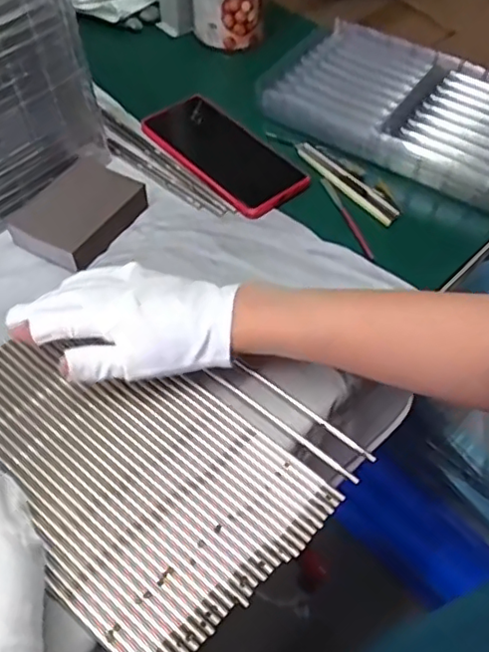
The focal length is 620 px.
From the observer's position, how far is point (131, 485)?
398 millimetres

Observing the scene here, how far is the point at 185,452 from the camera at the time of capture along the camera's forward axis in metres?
0.412

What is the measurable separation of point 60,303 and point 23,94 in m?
0.167

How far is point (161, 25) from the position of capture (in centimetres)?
71.6

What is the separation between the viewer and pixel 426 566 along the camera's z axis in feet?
3.117

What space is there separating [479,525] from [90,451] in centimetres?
60.3

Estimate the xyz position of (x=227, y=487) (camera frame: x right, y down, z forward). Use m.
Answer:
(-0.011, 0.105, 0.397)

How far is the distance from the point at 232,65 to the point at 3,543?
558mm

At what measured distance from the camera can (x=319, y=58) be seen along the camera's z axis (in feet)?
2.173

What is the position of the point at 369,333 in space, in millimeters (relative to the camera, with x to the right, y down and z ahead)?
(81, 5, 395)

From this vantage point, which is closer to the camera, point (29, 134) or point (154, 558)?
point (154, 558)

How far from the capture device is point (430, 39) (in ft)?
3.427

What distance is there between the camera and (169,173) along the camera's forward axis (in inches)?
22.65

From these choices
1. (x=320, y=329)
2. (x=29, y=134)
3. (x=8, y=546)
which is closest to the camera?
(x=8, y=546)

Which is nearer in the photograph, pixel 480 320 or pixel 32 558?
pixel 32 558

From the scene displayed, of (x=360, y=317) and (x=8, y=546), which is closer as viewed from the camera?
(x=8, y=546)

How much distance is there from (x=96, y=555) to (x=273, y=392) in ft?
0.527

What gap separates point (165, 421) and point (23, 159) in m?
0.252

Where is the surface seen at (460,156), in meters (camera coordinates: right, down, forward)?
(0.202, -0.158, 0.580)

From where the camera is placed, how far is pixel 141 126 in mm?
605

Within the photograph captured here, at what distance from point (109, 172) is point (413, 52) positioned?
1.183ft

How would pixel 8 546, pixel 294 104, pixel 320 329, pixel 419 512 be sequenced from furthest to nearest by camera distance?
1. pixel 419 512
2. pixel 294 104
3. pixel 320 329
4. pixel 8 546

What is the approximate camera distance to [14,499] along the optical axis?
36.2 centimetres
